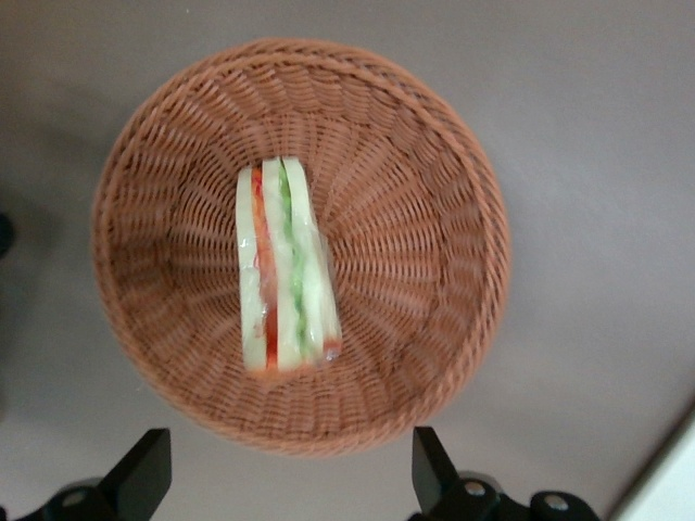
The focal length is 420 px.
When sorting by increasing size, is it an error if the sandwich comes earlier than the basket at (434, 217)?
No
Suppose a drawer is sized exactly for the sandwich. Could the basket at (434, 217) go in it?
No
